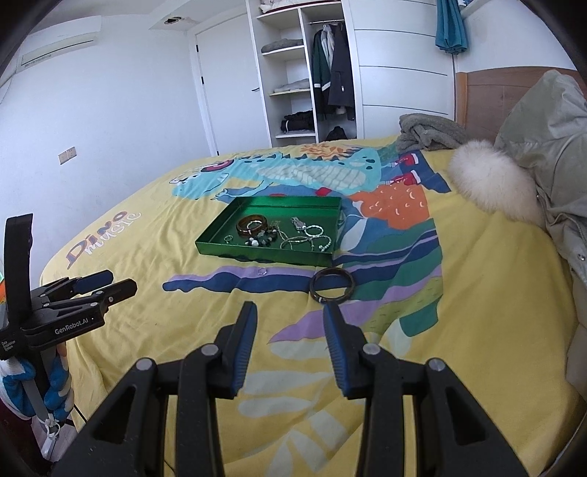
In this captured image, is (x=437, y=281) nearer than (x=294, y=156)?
Yes

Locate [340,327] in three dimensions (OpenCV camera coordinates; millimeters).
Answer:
(22, 35, 93)

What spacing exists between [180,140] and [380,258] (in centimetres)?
255.7

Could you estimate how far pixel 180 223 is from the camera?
63.1cm

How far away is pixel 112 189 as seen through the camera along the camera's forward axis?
4.913ft

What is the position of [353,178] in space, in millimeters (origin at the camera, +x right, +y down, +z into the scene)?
(209, -229, 703)

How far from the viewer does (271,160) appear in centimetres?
100.0

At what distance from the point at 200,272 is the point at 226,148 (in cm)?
251.0

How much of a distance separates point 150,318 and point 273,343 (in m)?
0.252

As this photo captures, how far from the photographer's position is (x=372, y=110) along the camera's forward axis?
1.288m

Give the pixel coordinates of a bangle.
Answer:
(333,285)

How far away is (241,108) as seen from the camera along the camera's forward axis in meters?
2.123

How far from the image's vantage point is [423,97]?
3.532 ft

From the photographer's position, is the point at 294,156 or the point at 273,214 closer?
the point at 273,214

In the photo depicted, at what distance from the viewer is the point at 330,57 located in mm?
1207

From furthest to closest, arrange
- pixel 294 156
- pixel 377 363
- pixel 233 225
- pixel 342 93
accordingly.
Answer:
pixel 342 93, pixel 294 156, pixel 233 225, pixel 377 363

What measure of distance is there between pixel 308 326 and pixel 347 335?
0.234 meters

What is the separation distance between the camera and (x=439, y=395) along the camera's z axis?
4.9 centimetres
